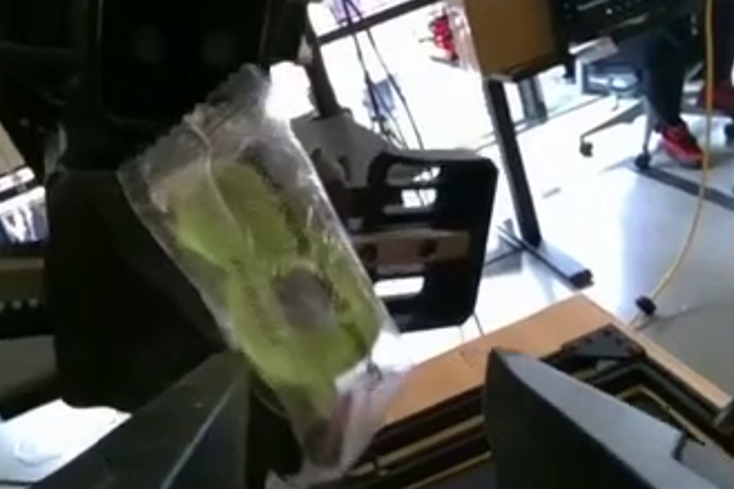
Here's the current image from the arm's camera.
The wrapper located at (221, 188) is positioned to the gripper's left.
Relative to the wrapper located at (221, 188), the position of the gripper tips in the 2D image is lower.
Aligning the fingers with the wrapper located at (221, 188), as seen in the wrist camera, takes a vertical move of 2.2 cm up.
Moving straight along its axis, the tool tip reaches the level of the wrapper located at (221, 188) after 2.8 cm.
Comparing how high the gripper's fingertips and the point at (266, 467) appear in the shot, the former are higher.
